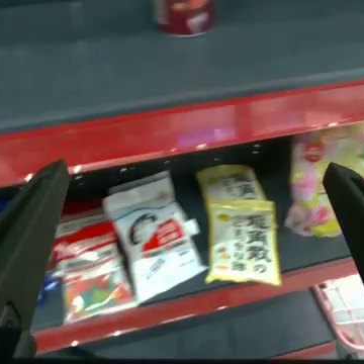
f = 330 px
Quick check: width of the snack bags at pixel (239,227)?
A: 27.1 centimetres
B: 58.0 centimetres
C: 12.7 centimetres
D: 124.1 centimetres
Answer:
C
